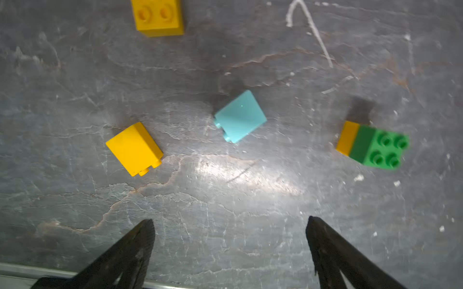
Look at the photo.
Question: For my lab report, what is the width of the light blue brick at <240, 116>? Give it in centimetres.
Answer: 3.9

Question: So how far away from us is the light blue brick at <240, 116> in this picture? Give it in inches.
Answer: 5.9

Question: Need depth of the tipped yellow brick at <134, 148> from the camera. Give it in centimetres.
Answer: 15.0

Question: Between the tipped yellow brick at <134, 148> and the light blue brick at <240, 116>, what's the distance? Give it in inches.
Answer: 4.0

